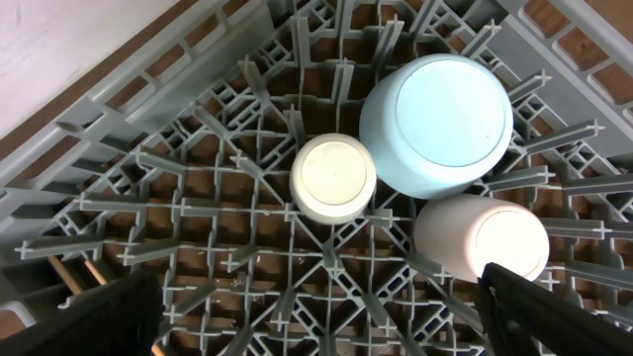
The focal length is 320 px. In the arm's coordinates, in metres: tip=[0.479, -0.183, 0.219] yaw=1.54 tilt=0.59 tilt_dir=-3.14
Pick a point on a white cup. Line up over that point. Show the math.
White cup: pixel (476, 230)
Where the gripper would land: (318, 249)
Gap right in the image ~ 0.109 m
Gap up in the image ~ 0.019 m
Image right, in the arm's axes = (cos(yaw), sin(yaw)) = (cos(1.54), sin(1.54)) = (0.031, 1.000)
Image up, in the arm's axes = (-sin(yaw), cos(yaw)) = (-1.000, 0.031)
Move = gap right * image right + gap up * image up = 0.109 * (0.031, 1.000) + 0.019 * (-1.000, 0.031) = (-0.016, 0.110) m
Goal = tip + move = (0.479, -0.183) + (-0.016, 0.110) = (0.463, -0.073) m
Length of the move = sqrt((-0.016)**2 + 0.110**2) = 0.111 m
Lined up before the move (within 0.02 m)? 0.111 >= 0.02, so no
